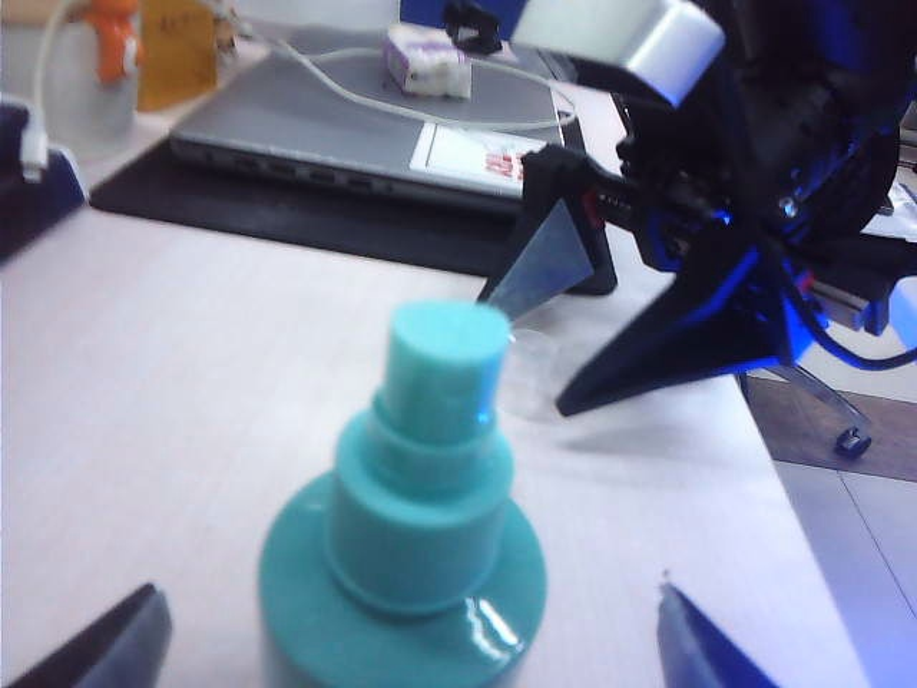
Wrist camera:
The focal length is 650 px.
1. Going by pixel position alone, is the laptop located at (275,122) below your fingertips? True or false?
false
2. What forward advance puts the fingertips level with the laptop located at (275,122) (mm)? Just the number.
324
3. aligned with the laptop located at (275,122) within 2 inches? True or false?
false
